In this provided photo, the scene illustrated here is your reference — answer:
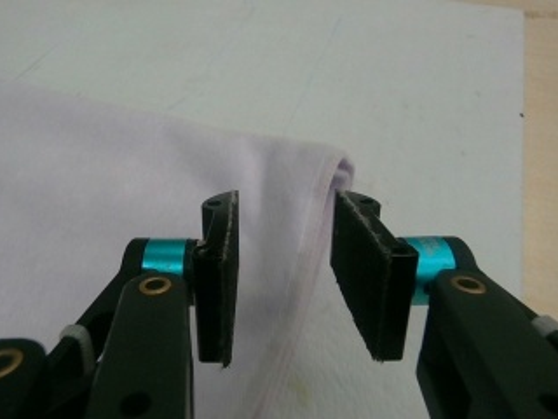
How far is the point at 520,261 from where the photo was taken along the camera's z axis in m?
0.170

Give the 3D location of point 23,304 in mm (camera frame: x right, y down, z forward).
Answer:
(-113, 42, 158)

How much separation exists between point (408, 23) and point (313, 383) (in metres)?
0.261

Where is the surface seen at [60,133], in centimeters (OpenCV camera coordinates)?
(-13.6, -4.7, 22.4)

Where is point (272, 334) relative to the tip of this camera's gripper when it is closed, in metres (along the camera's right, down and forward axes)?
(-0.002, 0.043, 0.038)

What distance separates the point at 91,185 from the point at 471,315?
191mm

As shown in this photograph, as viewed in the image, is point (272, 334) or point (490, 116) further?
point (490, 116)

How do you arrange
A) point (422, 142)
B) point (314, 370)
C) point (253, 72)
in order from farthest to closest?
point (253, 72) → point (422, 142) → point (314, 370)

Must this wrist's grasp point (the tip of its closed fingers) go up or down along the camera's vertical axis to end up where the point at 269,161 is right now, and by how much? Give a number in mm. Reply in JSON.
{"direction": "up", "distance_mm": 31}

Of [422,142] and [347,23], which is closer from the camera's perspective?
[422,142]

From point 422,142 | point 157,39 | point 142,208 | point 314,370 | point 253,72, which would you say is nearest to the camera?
point 314,370

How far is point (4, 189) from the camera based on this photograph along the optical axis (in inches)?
7.77

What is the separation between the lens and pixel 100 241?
17.7cm

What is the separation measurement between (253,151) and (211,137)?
31mm

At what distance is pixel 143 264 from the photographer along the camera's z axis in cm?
7.5

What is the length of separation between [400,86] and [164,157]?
0.495 ft

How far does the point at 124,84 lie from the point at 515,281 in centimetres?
24.9

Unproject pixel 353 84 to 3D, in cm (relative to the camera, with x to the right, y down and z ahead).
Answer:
(4.6, -7.9, 24.4)

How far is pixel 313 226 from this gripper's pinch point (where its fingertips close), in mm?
66

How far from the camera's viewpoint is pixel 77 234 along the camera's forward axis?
0.179 metres

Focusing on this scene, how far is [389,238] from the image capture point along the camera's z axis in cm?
8.1

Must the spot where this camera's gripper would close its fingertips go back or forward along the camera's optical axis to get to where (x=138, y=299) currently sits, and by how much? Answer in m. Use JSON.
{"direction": "back", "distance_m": 0.050}

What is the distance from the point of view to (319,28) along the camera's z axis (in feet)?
0.937

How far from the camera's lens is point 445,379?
70 millimetres

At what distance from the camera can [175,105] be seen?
23.6 cm

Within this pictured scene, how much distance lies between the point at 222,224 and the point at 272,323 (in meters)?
0.082
